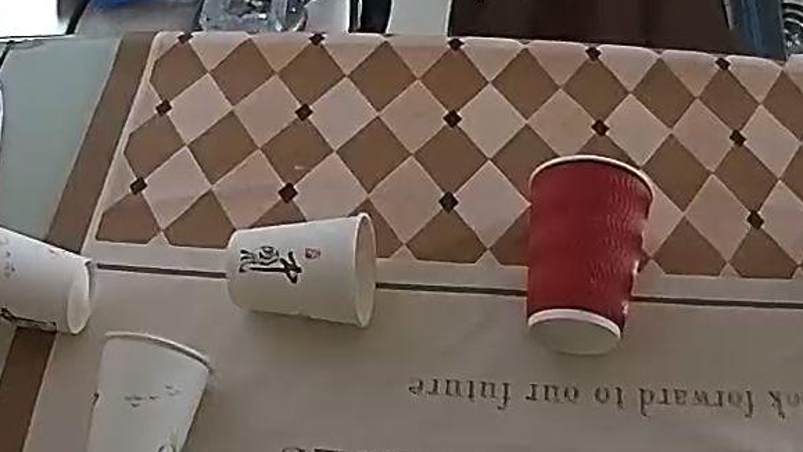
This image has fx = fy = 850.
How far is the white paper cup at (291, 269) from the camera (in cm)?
55.3
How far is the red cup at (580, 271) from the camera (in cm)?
55.1
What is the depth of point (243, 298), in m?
0.559
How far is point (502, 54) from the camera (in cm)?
72.6
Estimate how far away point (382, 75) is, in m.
0.716
